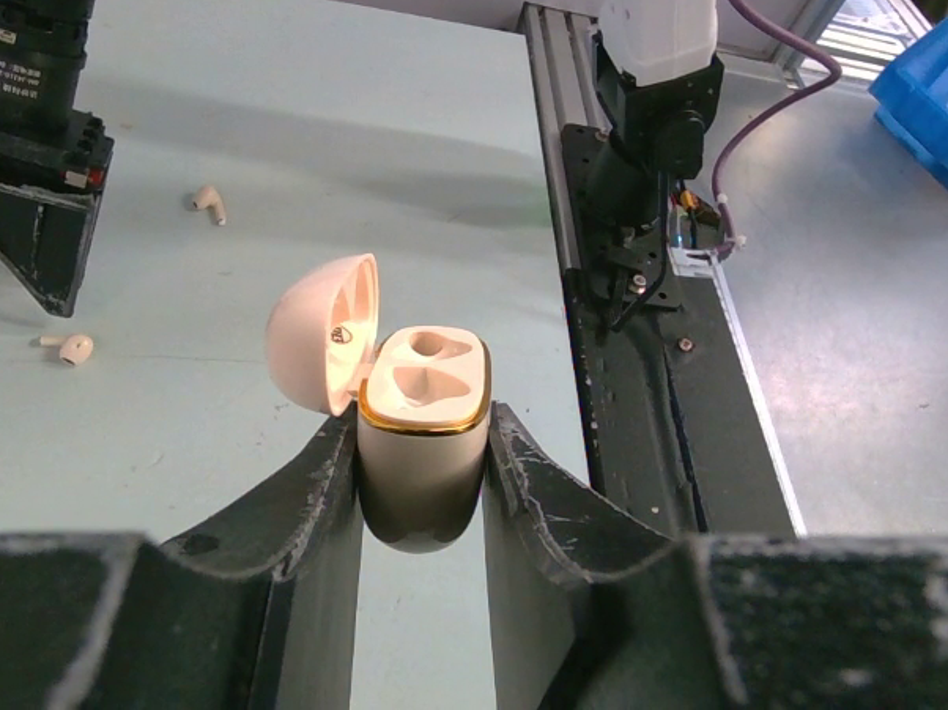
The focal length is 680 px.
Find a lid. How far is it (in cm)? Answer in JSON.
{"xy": [322, 320], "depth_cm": 11.0}
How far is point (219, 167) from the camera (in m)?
0.495
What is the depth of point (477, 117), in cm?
59.3
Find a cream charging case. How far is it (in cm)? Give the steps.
Position in the image: (414, 378)
Edge pixels: (317, 268), (473, 508)
Apparent size = √((473 − 317)² + (508 − 268)²) = 286 px
Real size ≈ 5.0 cm
Distance = focal length × real size ÷ apparent size = 680 × 5.0 ÷ 286 = 11.9 cm
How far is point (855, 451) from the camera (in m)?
0.449
